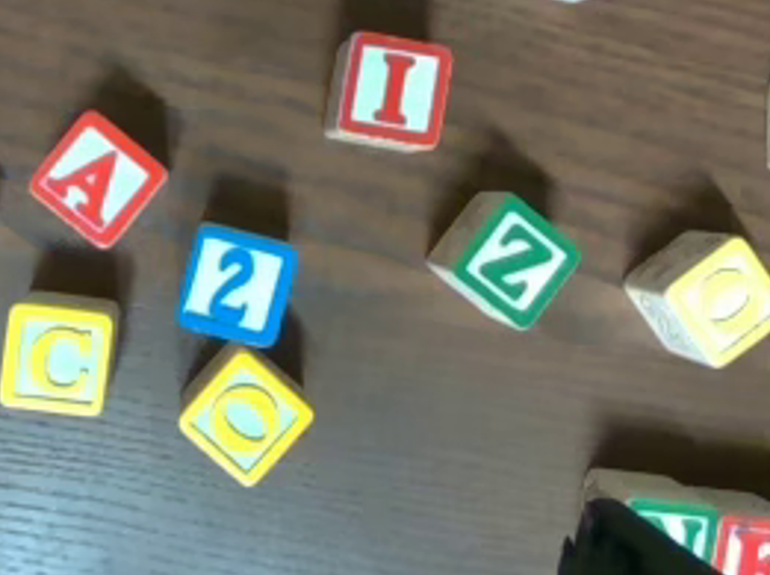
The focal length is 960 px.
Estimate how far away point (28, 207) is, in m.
0.301
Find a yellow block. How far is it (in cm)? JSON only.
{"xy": [249, 417], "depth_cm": 27.8}
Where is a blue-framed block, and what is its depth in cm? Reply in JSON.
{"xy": [216, 322], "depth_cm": 27.6}
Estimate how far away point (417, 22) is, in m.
0.307
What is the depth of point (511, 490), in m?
0.315
